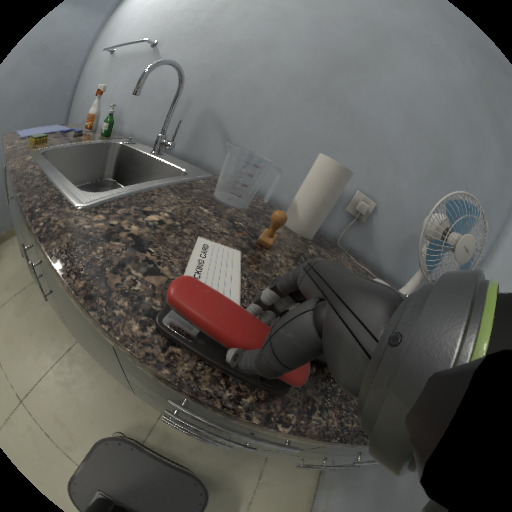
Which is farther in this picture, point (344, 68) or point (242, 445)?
point (344, 68)

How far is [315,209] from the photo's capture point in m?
0.49

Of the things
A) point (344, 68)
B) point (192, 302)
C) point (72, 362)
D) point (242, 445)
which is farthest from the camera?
point (72, 362)

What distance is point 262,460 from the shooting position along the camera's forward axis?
0.59 m

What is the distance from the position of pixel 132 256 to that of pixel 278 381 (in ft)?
0.72

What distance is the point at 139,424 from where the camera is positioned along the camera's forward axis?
0.53 m

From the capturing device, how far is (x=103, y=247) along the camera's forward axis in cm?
19.4

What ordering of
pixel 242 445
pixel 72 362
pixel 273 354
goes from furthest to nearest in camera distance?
pixel 72 362
pixel 242 445
pixel 273 354

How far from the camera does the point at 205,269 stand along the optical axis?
0.25 meters

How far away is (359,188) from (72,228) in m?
0.74

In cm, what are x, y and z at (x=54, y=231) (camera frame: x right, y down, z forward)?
(-27.9, -3.4, 16.0)

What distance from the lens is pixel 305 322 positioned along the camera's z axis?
7.2cm

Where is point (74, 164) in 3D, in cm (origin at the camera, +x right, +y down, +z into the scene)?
(-68.9, -34.7, 43.7)

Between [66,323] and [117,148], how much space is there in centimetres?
77.0

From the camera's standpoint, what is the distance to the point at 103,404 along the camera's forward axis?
50.3 cm

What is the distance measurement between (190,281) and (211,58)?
867 mm

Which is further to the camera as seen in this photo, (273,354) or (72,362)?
(72,362)

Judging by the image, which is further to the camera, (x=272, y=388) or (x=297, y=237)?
(x=297, y=237)

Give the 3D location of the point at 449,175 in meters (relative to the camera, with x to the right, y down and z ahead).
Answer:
(0.719, -0.299, 0.408)

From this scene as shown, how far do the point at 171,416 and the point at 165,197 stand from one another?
44.4 cm

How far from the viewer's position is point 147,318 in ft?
0.53

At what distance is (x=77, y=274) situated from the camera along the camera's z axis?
0.15 metres

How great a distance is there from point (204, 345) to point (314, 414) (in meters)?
0.14
